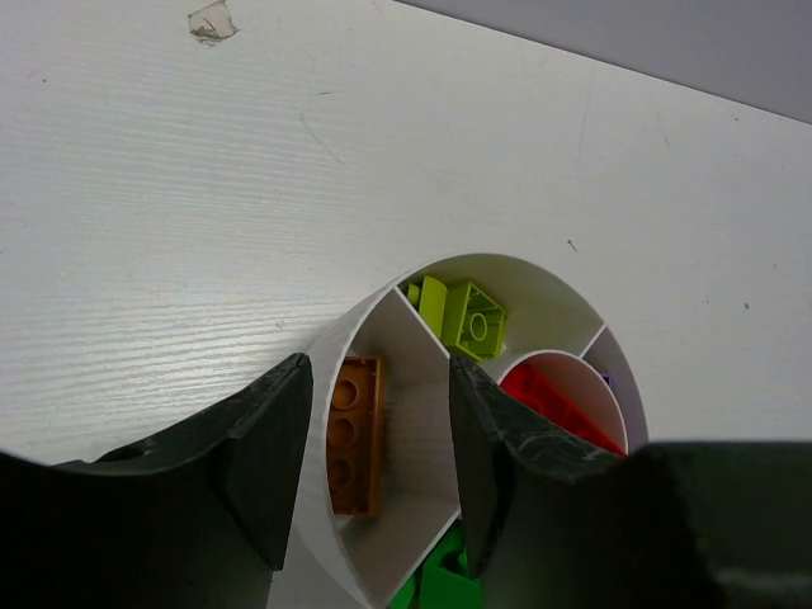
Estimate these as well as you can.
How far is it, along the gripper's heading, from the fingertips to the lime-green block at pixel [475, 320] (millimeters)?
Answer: 64 mm along the approach axis.
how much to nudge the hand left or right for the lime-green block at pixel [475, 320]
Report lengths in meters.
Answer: It's 0.042 m right.
